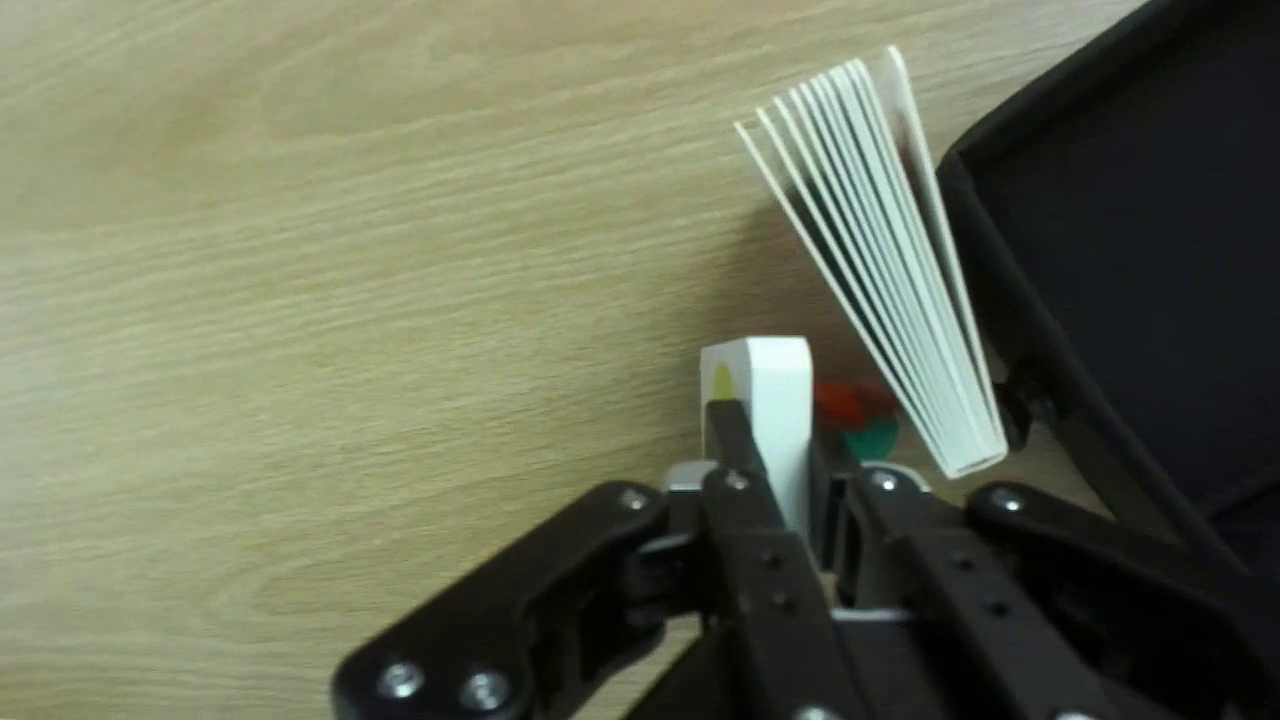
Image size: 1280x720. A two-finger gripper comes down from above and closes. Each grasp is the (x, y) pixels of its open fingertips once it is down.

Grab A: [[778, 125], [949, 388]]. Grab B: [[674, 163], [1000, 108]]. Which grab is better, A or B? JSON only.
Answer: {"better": "B", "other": "finger_hits_object"}

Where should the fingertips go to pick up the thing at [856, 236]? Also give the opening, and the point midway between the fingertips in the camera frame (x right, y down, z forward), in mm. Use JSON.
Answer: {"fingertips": [[776, 307], [982, 248]], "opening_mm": 51, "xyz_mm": [59, -21, 183]}

